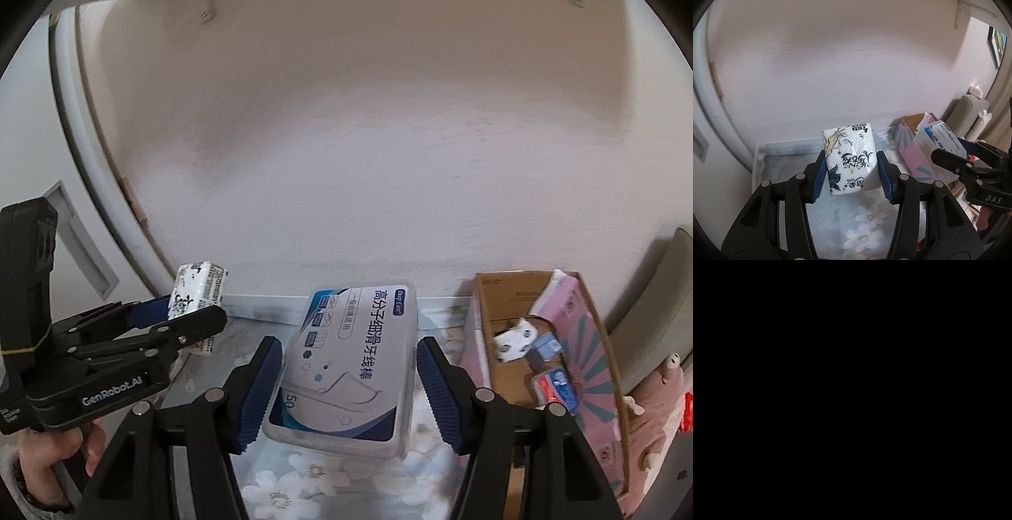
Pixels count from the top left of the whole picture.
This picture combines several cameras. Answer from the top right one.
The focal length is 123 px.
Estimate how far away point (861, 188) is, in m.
0.10
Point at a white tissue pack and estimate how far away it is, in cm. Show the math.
Position in the image: (848, 144)
Edge pixels: (846, 125), (855, 192)
Size in the image = √((855 − 846)² + (192 − 125)²) = 68 px
Real size ≈ 6.4 cm
Distance from the camera = focal length × real size ÷ size in the image = 123 × 6.4 ÷ 68 = 11.6 cm
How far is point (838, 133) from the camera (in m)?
0.12
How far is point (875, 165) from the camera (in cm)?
11.0
